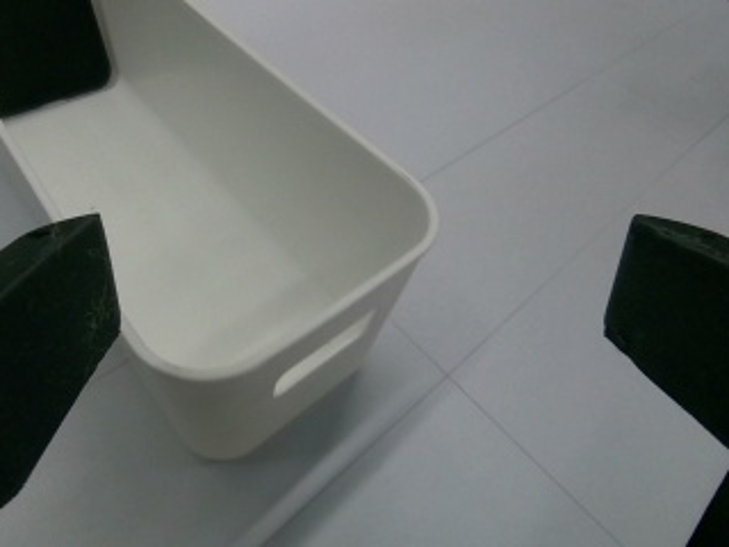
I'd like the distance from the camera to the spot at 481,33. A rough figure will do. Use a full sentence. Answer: From the lens, the spot at 481,33 is about 42 centimetres away.
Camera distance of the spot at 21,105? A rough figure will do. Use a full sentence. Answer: The spot at 21,105 is at a depth of 27 centimetres.
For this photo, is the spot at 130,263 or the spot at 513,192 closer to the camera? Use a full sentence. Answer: Between the spot at 130,263 and the spot at 513,192, the lens is nearest to the spot at 130,263.
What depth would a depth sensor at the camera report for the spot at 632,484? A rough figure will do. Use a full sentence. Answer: The range from the camera to the spot at 632,484 is 22 centimetres.
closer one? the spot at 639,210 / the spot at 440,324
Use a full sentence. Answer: Of the spot at 639,210 and the spot at 440,324, the lower depth value goes to the spot at 440,324.
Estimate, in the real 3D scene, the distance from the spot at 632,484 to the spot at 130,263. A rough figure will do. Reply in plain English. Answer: Straight-line distance, the spot at 632,484 to the spot at 130,263: 24 centimetres.
